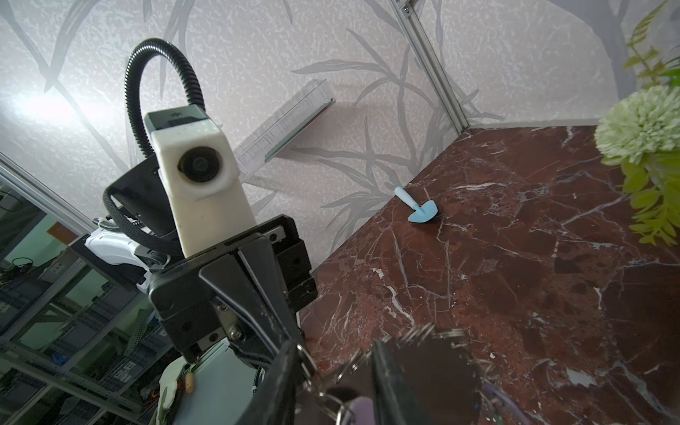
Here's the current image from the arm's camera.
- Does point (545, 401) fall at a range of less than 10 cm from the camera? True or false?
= false
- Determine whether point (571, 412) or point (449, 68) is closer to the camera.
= point (571, 412)
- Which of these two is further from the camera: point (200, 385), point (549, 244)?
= point (200, 385)
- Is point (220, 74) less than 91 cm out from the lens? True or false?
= true
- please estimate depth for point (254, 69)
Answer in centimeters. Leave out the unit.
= 64.7
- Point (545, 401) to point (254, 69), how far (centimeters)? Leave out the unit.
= 80.4
